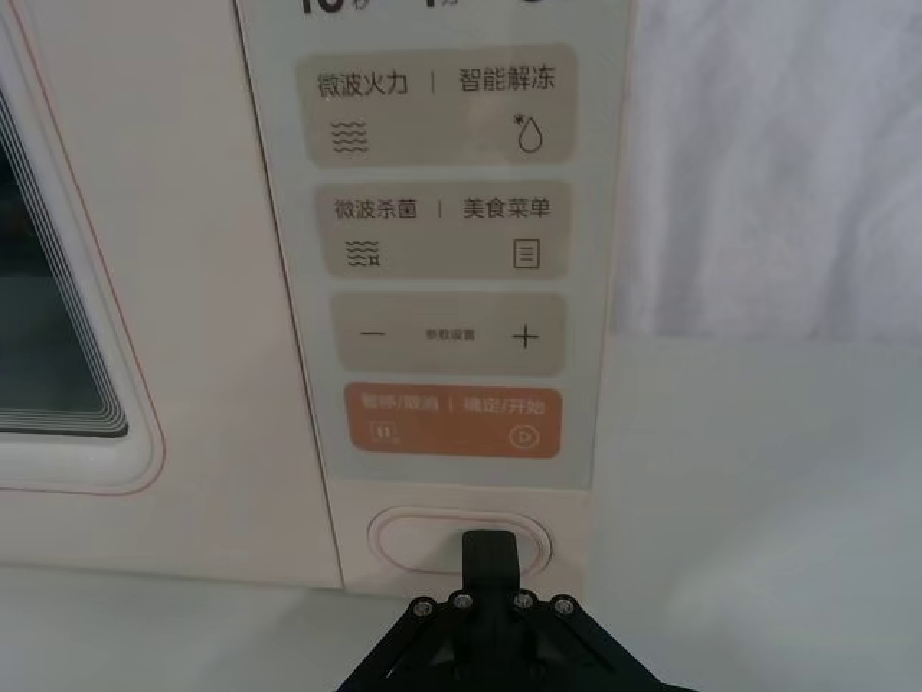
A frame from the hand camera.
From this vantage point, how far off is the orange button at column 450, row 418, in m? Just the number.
0.154
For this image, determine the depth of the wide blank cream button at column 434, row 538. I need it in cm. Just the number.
17.6
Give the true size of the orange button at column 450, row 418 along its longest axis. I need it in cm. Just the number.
5.8
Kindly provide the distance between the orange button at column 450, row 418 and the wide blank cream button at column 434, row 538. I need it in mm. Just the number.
46
